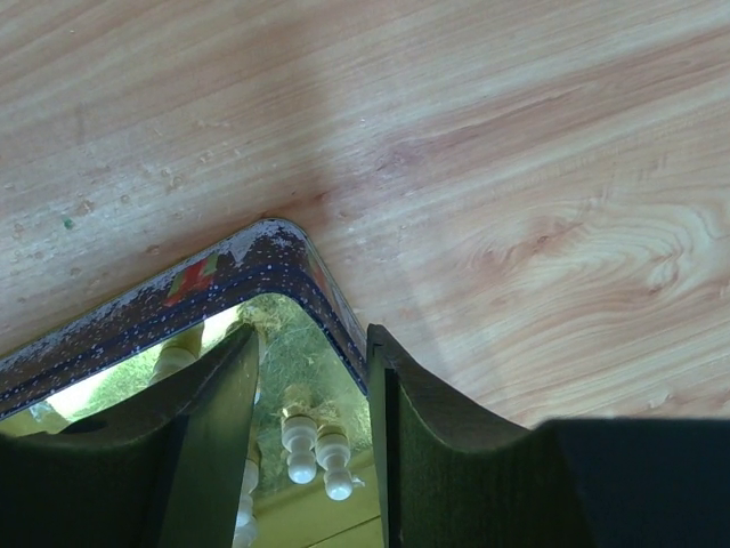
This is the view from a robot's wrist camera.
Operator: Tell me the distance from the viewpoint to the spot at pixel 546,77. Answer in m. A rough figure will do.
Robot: Looks like 0.18m.
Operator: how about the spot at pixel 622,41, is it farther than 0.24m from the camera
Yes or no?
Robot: No.
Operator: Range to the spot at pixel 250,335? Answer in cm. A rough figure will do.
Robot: The depth is 13cm.
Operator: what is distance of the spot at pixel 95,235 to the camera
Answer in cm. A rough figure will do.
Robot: I'd say 17cm.
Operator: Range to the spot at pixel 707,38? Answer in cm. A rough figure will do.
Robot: The depth is 18cm.
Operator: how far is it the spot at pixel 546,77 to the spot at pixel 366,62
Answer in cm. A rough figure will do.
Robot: Roughly 6cm.
